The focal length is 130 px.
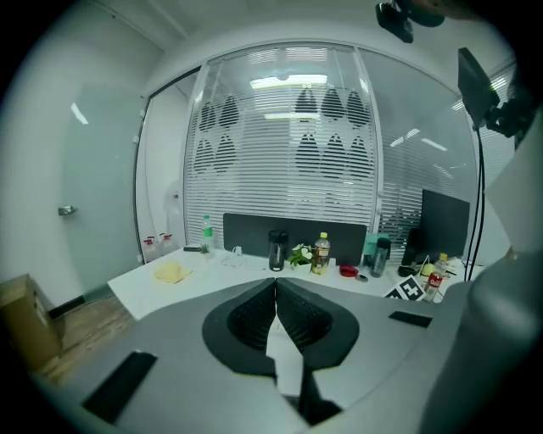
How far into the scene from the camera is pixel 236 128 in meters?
0.705

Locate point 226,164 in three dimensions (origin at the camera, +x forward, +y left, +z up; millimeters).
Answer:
(747, 287, 332)

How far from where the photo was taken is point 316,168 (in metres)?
0.655

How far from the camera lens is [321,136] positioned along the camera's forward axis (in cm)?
62.5

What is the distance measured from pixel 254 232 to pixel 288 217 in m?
0.200

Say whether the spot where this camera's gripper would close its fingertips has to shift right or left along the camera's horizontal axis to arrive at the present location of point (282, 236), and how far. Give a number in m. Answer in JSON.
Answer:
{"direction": "right", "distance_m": 0.038}

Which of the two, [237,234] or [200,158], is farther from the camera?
[200,158]

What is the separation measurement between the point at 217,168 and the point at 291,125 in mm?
524

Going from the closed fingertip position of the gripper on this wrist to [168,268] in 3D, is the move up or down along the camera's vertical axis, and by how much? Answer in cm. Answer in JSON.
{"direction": "down", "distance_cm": 18.9}

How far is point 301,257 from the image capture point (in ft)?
1.744

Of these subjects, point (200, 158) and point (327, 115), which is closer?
point (327, 115)

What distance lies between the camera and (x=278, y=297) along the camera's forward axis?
98 millimetres

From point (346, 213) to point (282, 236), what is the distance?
0.382 metres

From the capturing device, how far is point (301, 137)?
0.648 meters

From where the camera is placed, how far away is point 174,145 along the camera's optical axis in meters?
0.890

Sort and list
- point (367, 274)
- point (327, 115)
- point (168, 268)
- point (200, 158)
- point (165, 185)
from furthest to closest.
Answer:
point (165, 185), point (200, 158), point (327, 115), point (367, 274), point (168, 268)

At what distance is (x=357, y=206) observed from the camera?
2.039 feet

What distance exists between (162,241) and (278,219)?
1603 millimetres

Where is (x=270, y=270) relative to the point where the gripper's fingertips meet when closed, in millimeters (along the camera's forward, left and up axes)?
(485, 19, -211)

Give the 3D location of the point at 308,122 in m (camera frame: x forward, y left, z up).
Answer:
(0.627, -0.206, 0.545)

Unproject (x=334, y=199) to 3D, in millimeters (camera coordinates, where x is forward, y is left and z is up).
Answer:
(648, -335, 92)

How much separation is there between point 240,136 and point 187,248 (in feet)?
2.558

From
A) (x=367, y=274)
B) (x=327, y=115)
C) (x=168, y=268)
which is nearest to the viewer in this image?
(x=168, y=268)

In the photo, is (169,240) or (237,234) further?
(169,240)

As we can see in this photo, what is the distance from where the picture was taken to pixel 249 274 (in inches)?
21.97

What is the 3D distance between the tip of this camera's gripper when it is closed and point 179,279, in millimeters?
556

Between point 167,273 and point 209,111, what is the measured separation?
1.048m
